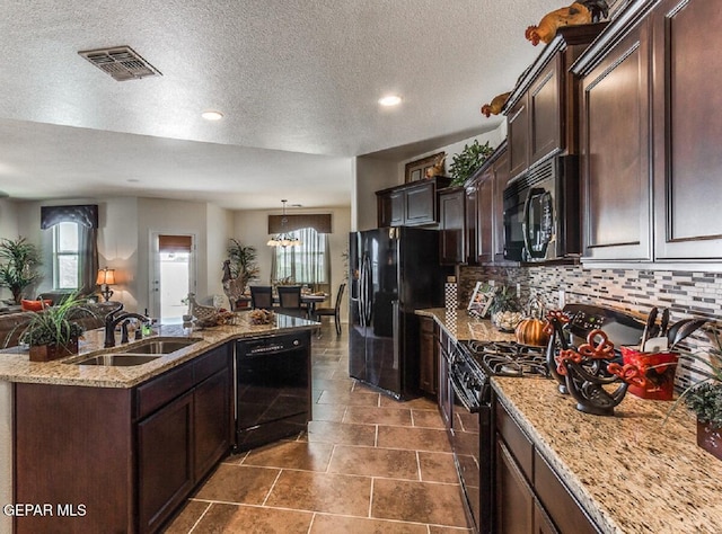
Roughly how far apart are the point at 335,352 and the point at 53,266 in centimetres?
638

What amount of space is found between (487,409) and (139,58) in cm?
268

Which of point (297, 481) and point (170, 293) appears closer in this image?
point (297, 481)

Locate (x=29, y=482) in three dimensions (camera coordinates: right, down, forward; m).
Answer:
(-1.56, 1.02, 1.75)

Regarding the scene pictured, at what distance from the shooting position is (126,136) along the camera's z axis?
12.8ft

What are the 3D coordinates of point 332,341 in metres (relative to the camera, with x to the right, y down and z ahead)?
(-0.50, 1.30, 6.47)

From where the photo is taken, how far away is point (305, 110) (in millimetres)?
3031

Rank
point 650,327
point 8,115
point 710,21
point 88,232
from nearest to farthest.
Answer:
point 710,21 → point 650,327 → point 8,115 → point 88,232

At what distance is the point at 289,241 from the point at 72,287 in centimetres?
447

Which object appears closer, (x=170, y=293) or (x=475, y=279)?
(x=475, y=279)

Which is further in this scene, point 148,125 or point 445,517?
point 148,125

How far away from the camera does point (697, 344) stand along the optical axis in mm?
1289

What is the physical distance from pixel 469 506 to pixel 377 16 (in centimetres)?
255

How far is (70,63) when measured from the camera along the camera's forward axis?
7.32 feet

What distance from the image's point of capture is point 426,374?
3.67 metres

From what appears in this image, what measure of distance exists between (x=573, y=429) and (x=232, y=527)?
1805 millimetres

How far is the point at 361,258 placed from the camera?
4125 millimetres

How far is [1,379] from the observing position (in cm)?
173

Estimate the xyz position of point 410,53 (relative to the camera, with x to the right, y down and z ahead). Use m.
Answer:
(0.29, -1.25, 2.19)

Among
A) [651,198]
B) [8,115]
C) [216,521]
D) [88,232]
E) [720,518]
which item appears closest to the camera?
[720,518]

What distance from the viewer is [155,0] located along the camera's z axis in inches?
67.1

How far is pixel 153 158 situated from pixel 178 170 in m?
0.62

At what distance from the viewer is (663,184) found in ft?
3.34
